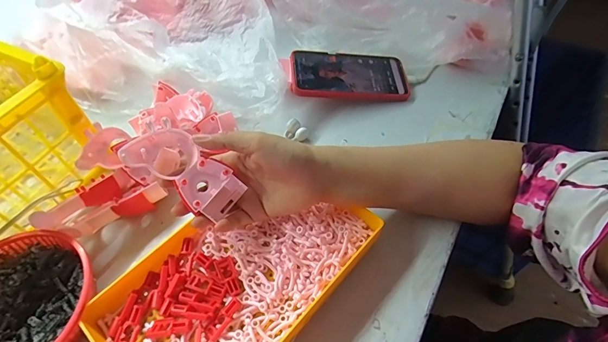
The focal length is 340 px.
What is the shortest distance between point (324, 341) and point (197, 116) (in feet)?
0.993

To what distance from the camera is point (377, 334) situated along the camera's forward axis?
0.307m

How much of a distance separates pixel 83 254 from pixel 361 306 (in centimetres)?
26.5

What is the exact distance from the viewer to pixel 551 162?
0.318 m

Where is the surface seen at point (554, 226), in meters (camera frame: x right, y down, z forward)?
(0.218, 0.048, 0.300)

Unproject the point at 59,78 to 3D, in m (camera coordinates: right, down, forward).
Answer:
(-0.244, -0.093, 0.344)

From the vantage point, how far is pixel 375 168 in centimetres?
33.3

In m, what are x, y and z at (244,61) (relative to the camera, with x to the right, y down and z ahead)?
(-0.085, -0.157, 0.493)

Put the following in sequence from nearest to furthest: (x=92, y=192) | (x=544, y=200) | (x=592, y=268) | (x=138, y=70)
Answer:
(x=592, y=268)
(x=544, y=200)
(x=92, y=192)
(x=138, y=70)

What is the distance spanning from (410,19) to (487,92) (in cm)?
14.4

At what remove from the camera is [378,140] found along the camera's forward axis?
453 mm

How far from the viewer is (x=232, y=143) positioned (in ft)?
0.995

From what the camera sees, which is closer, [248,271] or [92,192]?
[248,271]

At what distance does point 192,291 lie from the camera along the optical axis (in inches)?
12.42

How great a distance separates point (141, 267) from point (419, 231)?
279 millimetres

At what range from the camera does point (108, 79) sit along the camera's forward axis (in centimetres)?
48.5

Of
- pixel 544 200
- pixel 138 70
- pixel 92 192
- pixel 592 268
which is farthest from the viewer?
pixel 138 70

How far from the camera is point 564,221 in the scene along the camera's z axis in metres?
0.288

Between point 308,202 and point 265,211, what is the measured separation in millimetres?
45

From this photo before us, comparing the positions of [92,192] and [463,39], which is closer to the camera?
[92,192]

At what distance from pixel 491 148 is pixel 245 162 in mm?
242

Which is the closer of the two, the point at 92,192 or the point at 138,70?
the point at 92,192

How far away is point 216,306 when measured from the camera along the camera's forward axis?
0.305m
